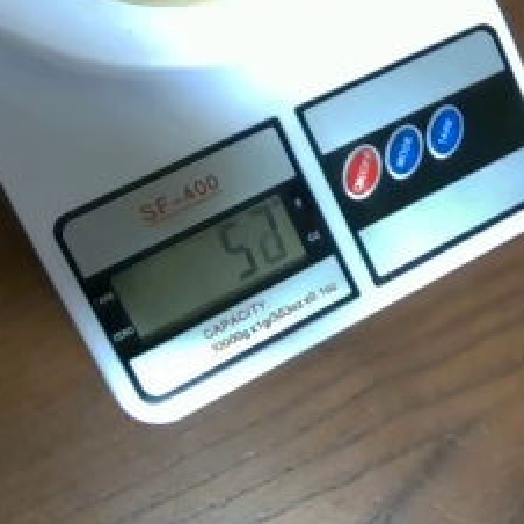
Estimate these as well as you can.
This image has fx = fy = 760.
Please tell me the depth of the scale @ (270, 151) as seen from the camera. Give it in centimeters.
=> around 20.7 centimeters
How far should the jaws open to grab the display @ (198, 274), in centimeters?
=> around 2.0 centimeters
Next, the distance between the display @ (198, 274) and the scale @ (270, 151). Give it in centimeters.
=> around 3.9 centimeters
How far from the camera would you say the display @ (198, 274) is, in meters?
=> around 0.204 meters
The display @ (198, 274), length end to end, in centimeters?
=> around 5.1 centimeters
